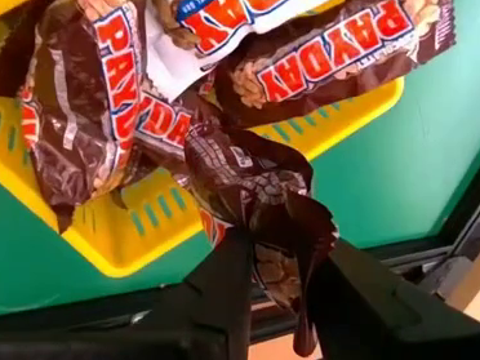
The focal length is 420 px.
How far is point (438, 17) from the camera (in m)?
0.140
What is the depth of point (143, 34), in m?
0.124
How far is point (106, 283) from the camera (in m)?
0.252
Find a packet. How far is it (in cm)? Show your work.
Position in the image: (301, 67)
Endpoints: (319, 15), (360, 93)
Span in pixels = sqrt((360 - 319)^2 + (93 - 15)^2) = 88 px
Real span: about 3.0 cm
Depth = focal length * real span / span in pixels = 420 * 3.0 / 88 = 14.3 cm
